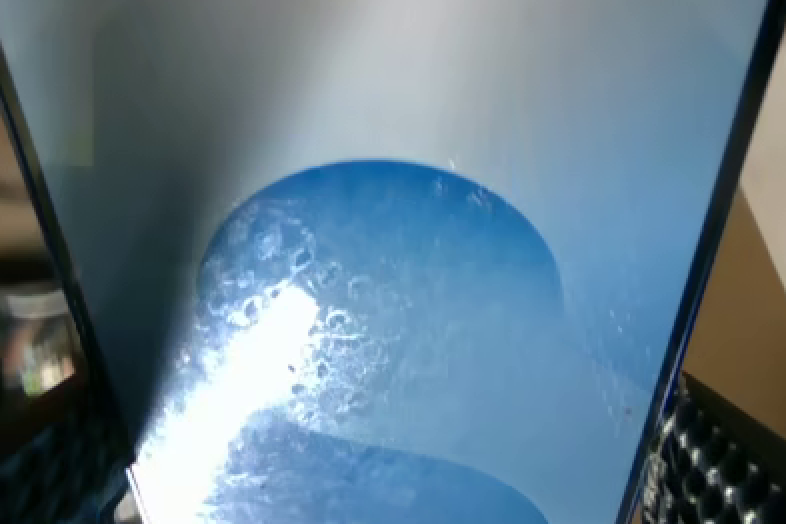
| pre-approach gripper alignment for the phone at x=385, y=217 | Right 0 cm and up 4 cm |
